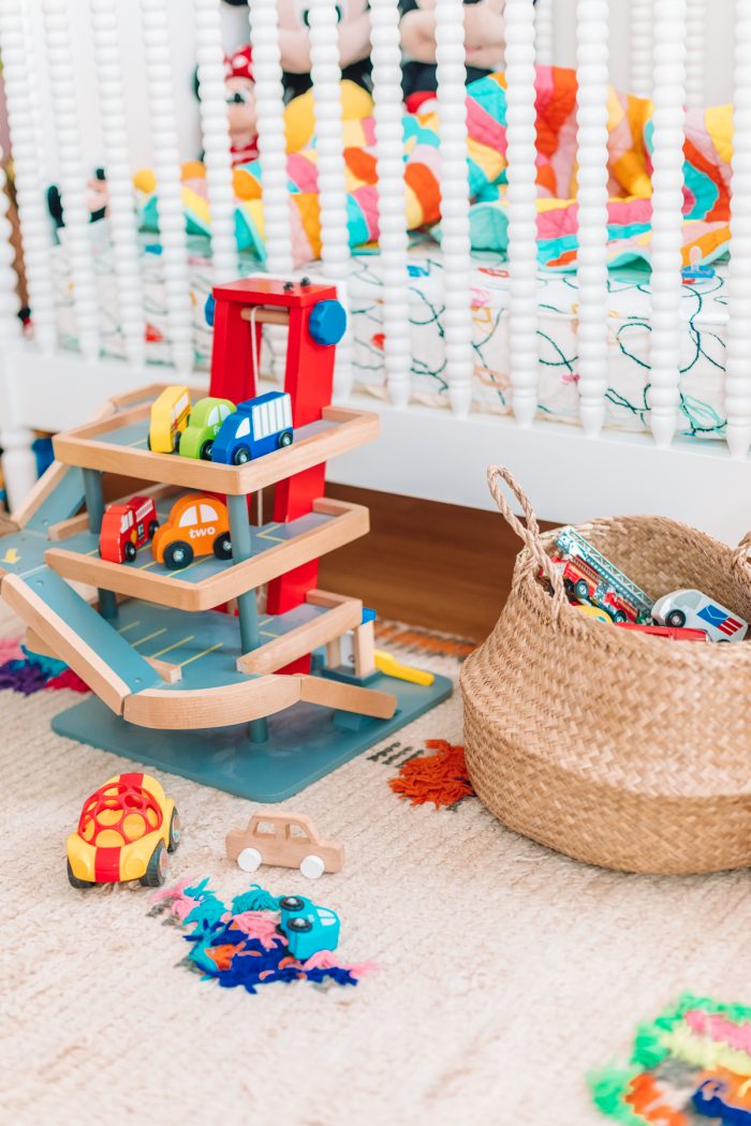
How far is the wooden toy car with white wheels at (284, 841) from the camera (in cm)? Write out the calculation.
Opposite edges: (225, 839), (343, 851)
Physical span ≈ 10.8 cm
Apparent span = sqrt((343 - 225)^2 + (851 - 839)^2) = 119 px
Focal length ≈ 1270 px
Distance from the camera = focal length * physical span / apparent span = 1270 * 10.8 / 119 = 115.3 cm
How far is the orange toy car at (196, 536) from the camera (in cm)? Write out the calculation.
Opposite edges: (152, 538), (230, 538)
Physical span ≈ 8.1 cm
Apparent span = 230 - 152 = 78 px
Distance from the camera = focal length * physical span / apparent span = 1270 * 8.1 / 78 = 131.9 cm
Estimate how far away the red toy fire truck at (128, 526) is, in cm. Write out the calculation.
Opposite edges: (129, 498), (129, 562)
Physical span ≈ 6.7 cm
Apparent span = 562 - 498 = 64 px
Distance from the camera = focal length * physical span / apparent span = 1270 * 6.7 / 64 = 133.0 cm
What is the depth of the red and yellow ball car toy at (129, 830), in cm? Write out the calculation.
Opposite edges: (122, 773), (122, 883)
Physical span ≈ 9.8 cm
Apparent span = 883 - 773 = 110 px
Distance from the camera = focal length * physical span / apparent span = 1270 * 9.8 / 110 = 113.1 cm
